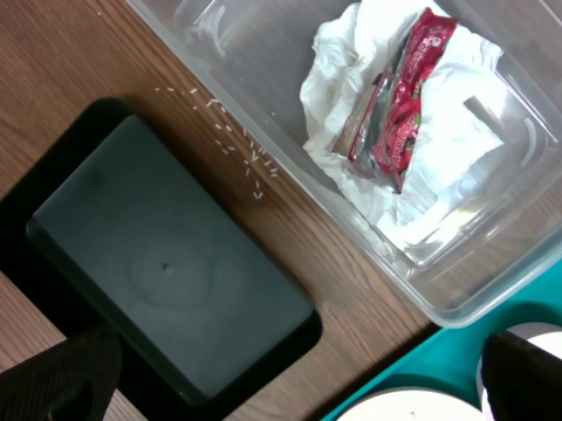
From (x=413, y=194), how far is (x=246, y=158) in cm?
15.0

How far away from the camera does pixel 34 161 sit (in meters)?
0.37

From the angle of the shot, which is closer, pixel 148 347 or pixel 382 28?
pixel 382 28

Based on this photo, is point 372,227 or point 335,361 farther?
point 335,361

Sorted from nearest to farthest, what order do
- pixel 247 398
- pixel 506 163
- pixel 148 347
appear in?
pixel 506 163, pixel 247 398, pixel 148 347

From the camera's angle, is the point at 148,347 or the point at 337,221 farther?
the point at 148,347

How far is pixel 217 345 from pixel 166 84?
248 millimetres

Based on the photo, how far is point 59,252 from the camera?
381 millimetres

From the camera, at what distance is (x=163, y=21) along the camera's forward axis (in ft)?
1.07

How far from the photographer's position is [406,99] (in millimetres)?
265

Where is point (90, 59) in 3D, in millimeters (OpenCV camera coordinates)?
(-171, -137, 352)

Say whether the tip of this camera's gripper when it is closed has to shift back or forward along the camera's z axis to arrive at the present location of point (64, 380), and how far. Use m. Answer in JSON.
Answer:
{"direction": "back", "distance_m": 0.019}

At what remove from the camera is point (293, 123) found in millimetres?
332

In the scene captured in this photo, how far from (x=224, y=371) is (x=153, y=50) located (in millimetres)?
306

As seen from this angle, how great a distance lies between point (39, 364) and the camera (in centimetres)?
7.2

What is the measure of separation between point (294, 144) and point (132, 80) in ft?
0.52

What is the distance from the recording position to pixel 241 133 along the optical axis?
13.55 inches

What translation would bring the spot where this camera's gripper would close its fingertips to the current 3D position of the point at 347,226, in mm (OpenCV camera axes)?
(53, -20, 232)

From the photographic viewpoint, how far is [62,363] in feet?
0.25

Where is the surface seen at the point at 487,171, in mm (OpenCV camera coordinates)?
(177, -34, 314)

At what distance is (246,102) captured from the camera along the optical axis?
33.4cm

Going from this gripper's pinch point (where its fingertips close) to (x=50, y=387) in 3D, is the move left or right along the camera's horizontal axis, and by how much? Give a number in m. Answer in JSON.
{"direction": "left", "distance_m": 0.048}

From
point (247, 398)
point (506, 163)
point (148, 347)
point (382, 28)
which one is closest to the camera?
point (382, 28)

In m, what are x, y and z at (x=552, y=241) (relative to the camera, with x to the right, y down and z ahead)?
(0.177, 0.020, 0.235)

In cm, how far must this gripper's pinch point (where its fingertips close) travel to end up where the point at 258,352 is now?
29.2

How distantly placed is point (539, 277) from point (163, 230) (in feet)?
1.13

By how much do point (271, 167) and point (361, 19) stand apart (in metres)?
0.14
